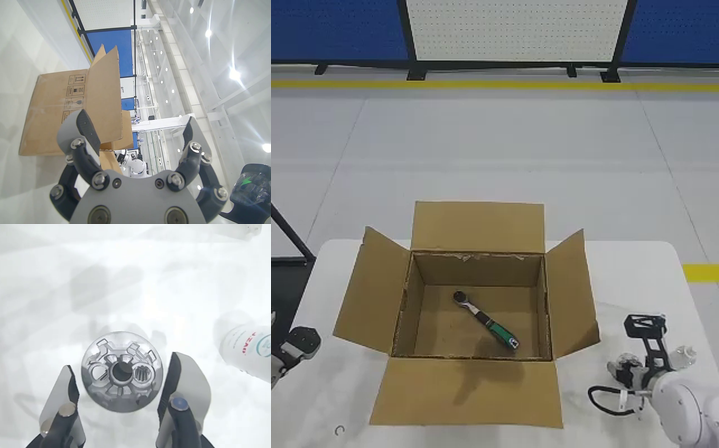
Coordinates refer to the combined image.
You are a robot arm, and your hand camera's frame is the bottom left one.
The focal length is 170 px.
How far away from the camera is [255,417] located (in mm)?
171

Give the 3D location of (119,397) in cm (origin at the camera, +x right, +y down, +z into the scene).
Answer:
(-1.2, 4.2, 11.2)

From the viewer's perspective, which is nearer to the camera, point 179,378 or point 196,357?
point 179,378

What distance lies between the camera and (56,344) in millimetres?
175

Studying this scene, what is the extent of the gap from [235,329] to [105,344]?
0.12 meters

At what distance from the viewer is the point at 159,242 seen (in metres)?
0.16

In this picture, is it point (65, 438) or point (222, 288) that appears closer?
point (65, 438)

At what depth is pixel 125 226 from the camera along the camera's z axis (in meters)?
0.16

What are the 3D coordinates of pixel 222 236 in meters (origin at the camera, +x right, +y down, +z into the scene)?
(0.075, -0.085, 0.157)

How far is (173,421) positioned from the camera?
74 millimetres

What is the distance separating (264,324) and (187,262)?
0.299 ft

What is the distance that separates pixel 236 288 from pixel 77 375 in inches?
6.90

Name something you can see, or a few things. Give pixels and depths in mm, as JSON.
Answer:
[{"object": "white bottle", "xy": [265, 355], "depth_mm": 107}]

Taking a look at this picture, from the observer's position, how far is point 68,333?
17.3 cm

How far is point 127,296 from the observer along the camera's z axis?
0.17m

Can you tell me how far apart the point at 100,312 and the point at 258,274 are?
5.82 inches

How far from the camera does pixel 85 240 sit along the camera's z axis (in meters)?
0.16

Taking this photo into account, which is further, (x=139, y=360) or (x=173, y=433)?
(x=139, y=360)
